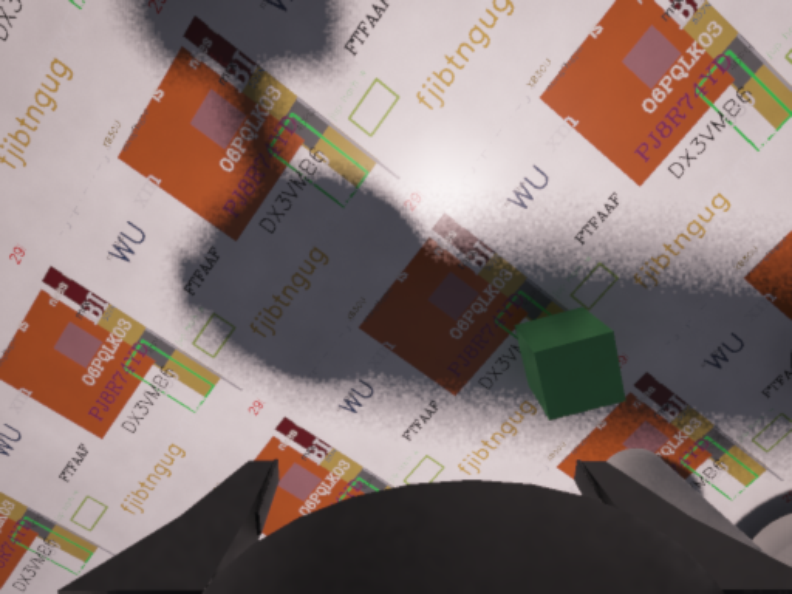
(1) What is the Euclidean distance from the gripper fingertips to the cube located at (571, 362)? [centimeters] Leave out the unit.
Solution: 16.1
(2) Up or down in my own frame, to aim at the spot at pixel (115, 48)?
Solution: up
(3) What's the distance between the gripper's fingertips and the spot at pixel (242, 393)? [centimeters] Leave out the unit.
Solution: 21.6
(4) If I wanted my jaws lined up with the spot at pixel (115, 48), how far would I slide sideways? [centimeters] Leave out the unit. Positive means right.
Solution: -15.6
